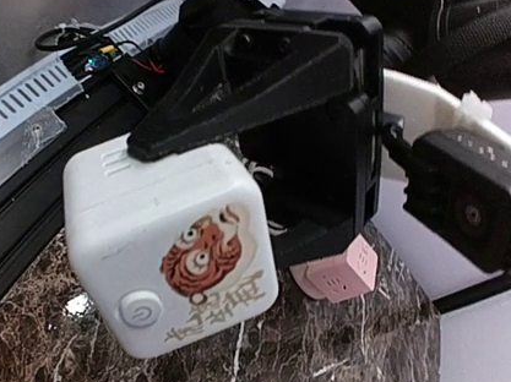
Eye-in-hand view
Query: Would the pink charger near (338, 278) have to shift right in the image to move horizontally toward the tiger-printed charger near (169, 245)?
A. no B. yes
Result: A
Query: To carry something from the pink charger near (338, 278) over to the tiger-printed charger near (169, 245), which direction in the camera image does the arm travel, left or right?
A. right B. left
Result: B
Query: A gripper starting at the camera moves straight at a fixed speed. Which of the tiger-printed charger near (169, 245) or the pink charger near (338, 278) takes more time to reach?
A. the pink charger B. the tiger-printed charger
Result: A
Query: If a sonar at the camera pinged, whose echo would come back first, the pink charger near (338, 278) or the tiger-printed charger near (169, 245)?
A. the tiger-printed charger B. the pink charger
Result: A
